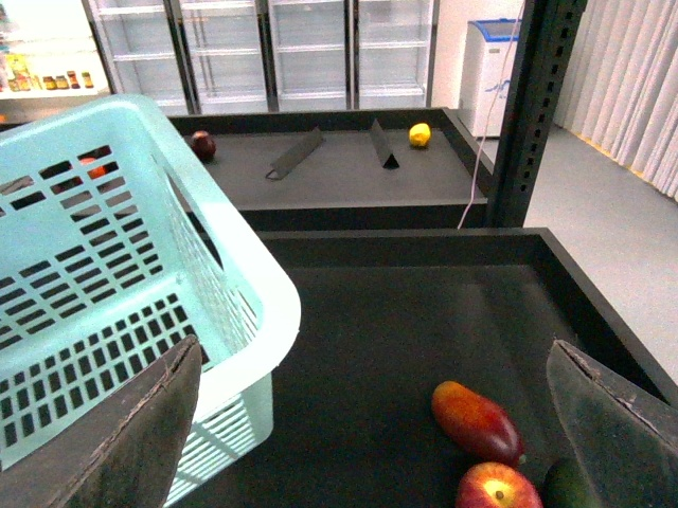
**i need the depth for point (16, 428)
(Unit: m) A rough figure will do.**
about 0.37 m

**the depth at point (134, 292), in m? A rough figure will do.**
about 0.44 m

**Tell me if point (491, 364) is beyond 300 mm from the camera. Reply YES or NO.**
YES

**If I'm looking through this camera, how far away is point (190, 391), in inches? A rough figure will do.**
about 4 in

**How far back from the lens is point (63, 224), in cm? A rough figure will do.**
about 36 cm

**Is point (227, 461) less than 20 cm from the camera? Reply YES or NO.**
NO

